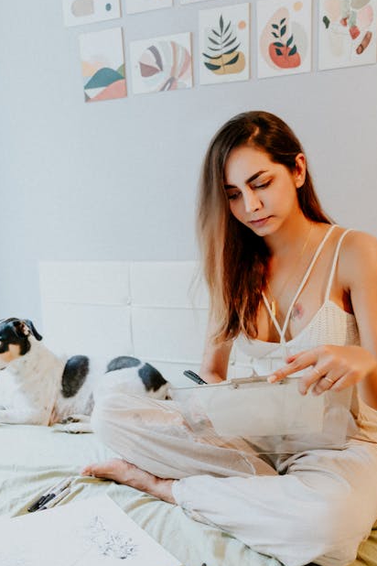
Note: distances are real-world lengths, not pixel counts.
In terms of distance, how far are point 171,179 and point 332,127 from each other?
0.59 m

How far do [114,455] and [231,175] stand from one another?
0.78 metres

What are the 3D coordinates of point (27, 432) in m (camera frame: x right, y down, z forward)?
(-0.49, 0.46, 1.41)

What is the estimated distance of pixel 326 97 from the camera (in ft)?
4.95

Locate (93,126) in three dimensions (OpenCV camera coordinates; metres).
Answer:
(-0.37, -0.61, 1.85)

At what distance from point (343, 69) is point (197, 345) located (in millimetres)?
1034

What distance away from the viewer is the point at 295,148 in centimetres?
103

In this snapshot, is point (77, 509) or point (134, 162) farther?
point (134, 162)

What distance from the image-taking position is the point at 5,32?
75.9 inches

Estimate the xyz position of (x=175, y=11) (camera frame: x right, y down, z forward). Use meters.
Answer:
(-0.05, -0.93, 1.65)

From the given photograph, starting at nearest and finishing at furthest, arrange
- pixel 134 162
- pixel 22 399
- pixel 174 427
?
pixel 174 427 → pixel 22 399 → pixel 134 162

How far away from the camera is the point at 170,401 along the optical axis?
127 centimetres

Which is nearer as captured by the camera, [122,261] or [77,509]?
[77,509]

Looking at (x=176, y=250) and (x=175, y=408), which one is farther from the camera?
(x=176, y=250)

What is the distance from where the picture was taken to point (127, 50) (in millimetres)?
1742

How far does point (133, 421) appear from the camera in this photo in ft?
3.78

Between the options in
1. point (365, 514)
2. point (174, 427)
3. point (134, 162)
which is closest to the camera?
point (365, 514)

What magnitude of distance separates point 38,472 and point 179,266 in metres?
0.86

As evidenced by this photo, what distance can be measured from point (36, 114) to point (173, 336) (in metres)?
1.07

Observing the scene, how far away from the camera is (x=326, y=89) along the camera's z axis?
150 cm

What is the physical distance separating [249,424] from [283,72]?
115cm

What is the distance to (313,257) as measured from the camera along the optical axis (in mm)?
1056

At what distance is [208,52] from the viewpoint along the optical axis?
63.8 inches
